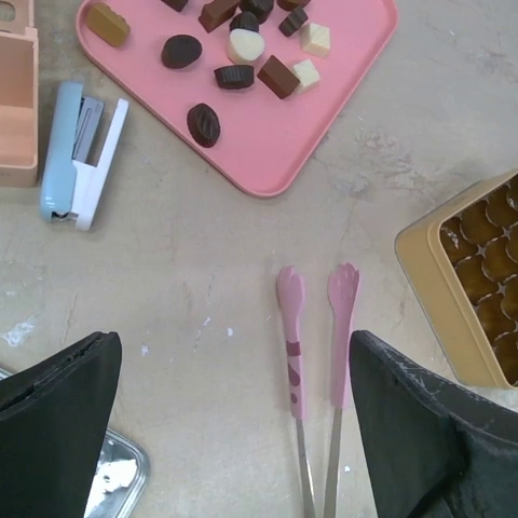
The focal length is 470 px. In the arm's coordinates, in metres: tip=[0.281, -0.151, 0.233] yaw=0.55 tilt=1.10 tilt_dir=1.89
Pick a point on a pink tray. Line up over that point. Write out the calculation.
Pink tray: pixel (274, 128)
Going straight down, the gripper lands at: (119, 355)
Error right in the image ≈ 0.124 m
Error up in the image ≈ 0.209 m
Image right, in the arm's axes = (cos(yaw), sin(yaw)) = (cos(0.55), sin(0.55)) = (0.853, 0.523)
Image up, in the arm's axes = (-sin(yaw), cos(yaw)) = (-0.523, 0.853)
Move = error right * image right + error up * image up = 0.124 * (0.853, 0.523) + 0.209 * (-0.523, 0.853) = (-0.004, 0.243) m
Target = tip + move = (0.281, -0.151) + (-0.004, 0.243) = (0.277, 0.092) m
Length of the move = sqrt((-0.004)^2 + 0.243^2) = 0.243 m
Lined up before the move (within 0.02 m)? 0.243 >= 0.02, so no
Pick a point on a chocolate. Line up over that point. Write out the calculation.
Chocolate: pixel (181, 49)
Going straight down, the gripper lands at: (119, 355)
Error right in the image ≈ 0.028 m
Error up in the image ≈ 0.249 m
Image right, in the arm's axes = (cos(yaw), sin(yaw)) = (cos(0.55), sin(0.55)) = (0.853, 0.523)
Image up, in the arm's axes = (-sin(yaw), cos(yaw)) = (-0.523, 0.853)
Move = error right * image right + error up * image up = 0.028 * (0.853, 0.523) + 0.249 * (-0.523, 0.853) = (-0.106, 0.227) m
Target = tip + move = (0.281, -0.151) + (-0.106, 0.227) = (0.175, 0.076) m
Length of the move = sqrt((-0.106)^2 + 0.227^2) = 0.251 m
Lined up before the move (within 0.02 m)? 0.251 >= 0.02, so no
